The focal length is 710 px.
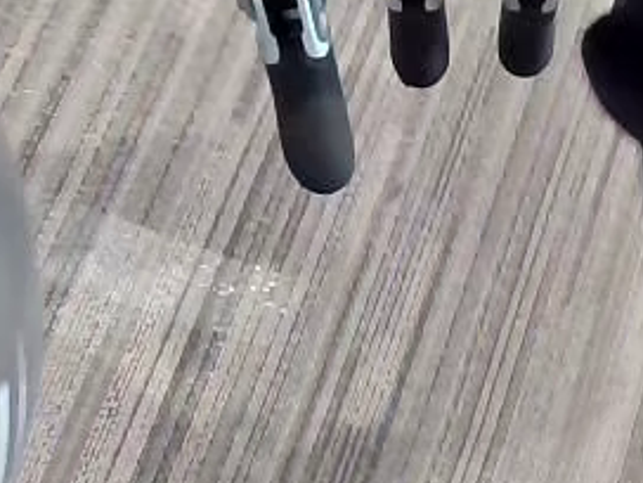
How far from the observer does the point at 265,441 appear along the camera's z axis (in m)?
0.55

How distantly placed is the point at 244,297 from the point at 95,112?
6.17 inches

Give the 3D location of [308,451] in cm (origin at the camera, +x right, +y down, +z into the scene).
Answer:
(-0.6, 15.1, 55.8)

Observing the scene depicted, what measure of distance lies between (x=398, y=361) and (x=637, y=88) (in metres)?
0.52

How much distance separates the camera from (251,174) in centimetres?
53.4

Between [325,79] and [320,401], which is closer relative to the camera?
[325,79]

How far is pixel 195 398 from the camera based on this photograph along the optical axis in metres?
0.54

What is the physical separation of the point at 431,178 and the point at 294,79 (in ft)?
1.40

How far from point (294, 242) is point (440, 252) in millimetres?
114

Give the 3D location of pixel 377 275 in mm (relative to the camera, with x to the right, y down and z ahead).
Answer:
(43, 27, 558)

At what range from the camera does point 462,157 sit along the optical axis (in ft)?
1.86

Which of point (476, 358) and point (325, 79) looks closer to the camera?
point (325, 79)

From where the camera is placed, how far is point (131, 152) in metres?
0.51

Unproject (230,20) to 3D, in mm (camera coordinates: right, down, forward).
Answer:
(-62, -154, 517)

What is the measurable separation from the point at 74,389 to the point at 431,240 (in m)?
0.26

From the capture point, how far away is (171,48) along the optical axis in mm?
511

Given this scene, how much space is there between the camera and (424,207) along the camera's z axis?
1.844 feet

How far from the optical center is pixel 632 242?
0.60 meters

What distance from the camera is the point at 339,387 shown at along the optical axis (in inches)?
21.99

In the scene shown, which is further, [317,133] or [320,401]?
[320,401]

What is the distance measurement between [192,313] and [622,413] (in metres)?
0.37
